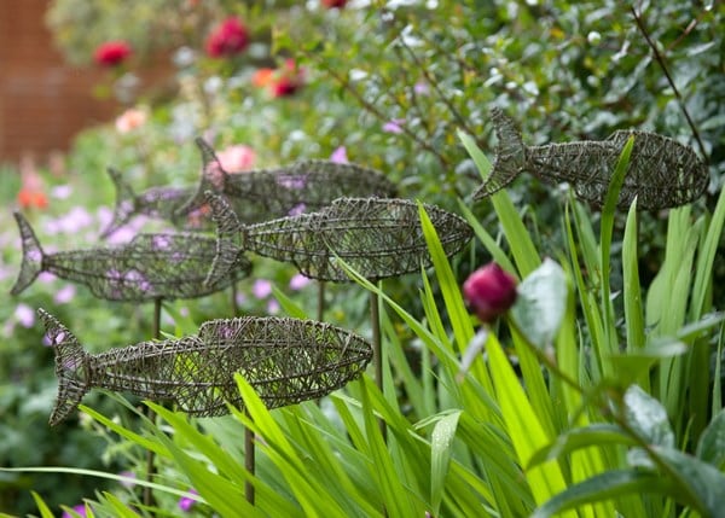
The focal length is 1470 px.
Measure the straight-line distance from the wire fish sculpture at (214, 365) to the flower bud at (489, 291). Roughly is fine. Don't use digits. Forty-two centimetres.
the flower bud at (489, 291) or the wire fish sculpture at (214, 365) nearer to camera The flower bud.
Whats the length of the wire fish sculpture at (214, 365)
Roughly is fine. Don't use digits. Thirty centimetres.
